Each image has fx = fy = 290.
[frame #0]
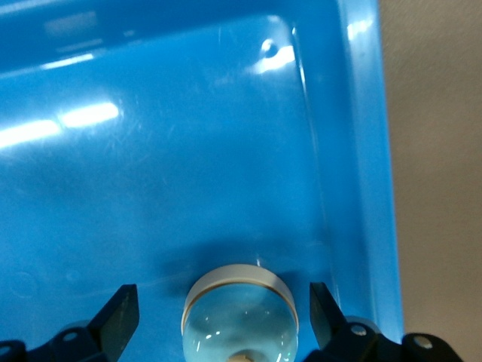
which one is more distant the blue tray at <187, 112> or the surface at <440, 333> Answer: surface at <440, 333>
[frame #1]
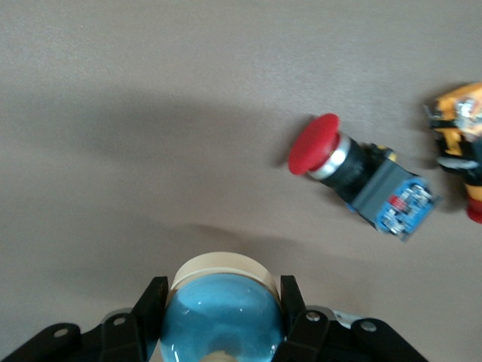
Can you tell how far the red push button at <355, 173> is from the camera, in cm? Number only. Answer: 15.0
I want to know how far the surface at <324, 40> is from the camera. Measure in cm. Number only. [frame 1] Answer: 16.1
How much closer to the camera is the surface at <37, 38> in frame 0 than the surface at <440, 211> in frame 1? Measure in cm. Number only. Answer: 6.6
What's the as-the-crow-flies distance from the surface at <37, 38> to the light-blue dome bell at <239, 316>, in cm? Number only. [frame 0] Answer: 15.0
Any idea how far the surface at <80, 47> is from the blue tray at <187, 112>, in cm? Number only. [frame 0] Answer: 5.5
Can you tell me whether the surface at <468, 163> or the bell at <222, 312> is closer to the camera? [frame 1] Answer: bell at <222, 312>
